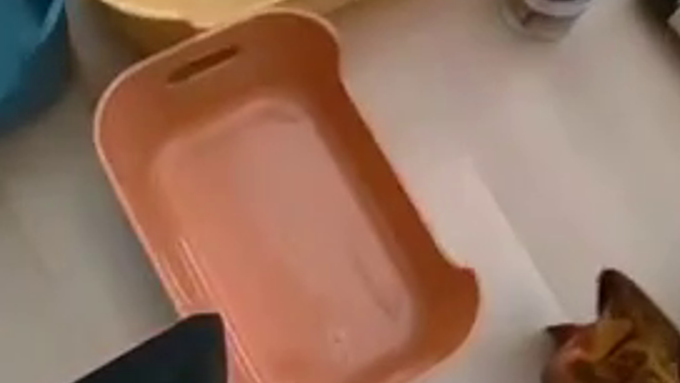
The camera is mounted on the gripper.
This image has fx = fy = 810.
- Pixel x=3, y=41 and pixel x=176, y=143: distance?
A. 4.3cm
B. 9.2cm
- B
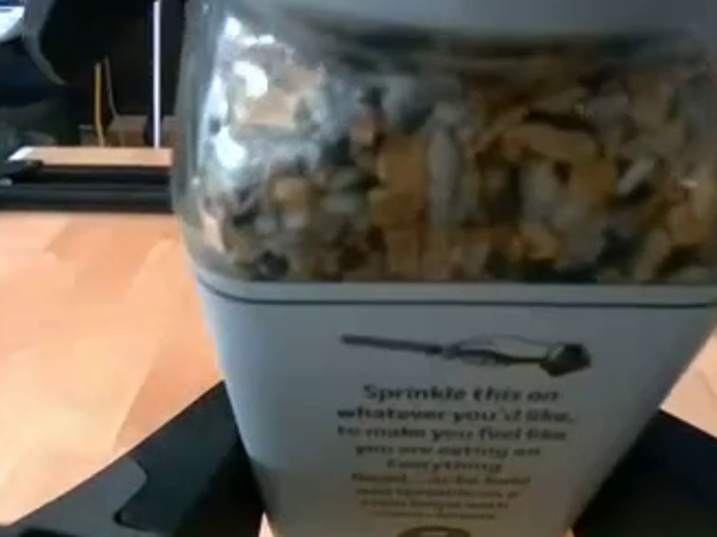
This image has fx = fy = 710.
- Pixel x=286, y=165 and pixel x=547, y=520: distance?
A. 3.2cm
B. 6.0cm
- B
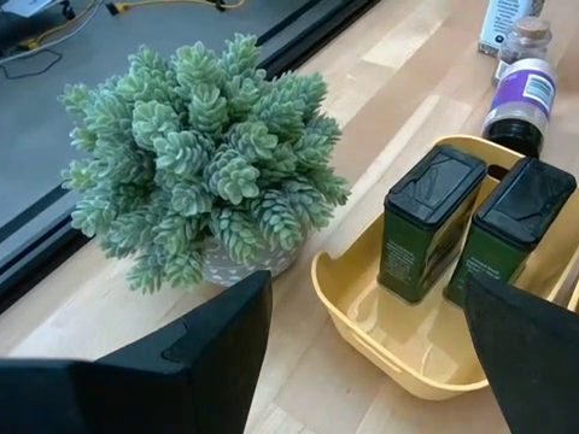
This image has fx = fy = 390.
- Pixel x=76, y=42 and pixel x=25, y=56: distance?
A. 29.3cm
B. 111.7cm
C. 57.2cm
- A
